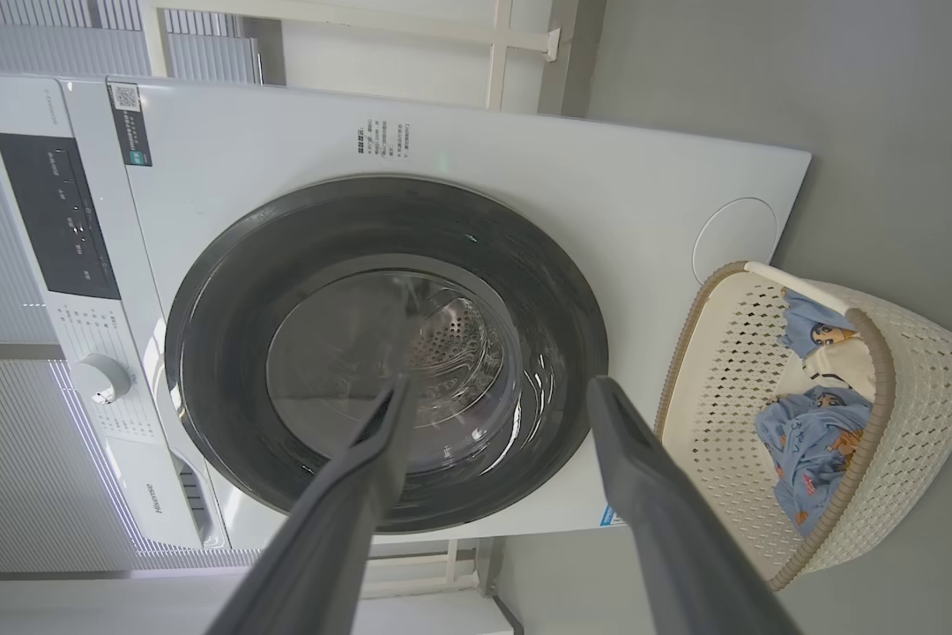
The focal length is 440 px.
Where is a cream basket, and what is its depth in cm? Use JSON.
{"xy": [932, 371], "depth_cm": 29.5}
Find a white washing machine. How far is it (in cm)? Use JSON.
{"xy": [544, 175], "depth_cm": 41.7}
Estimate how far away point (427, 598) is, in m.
1.741
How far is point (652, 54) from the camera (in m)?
0.811
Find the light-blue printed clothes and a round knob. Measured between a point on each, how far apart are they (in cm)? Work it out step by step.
Light-blue printed clothes: at (808, 442), depth ~ 39.0 cm
Round knob: at (99, 377), depth ~ 43.2 cm
Offset across the image ~ 68.7 cm
Depth offset = 43.2 - 39.0 = 4.2 cm
Distance = sqrt(offset across the image**2 + depth offset**2) = sqrt(68.7**2 + 4.2**2) = 68.8 cm
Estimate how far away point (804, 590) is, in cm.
46.3
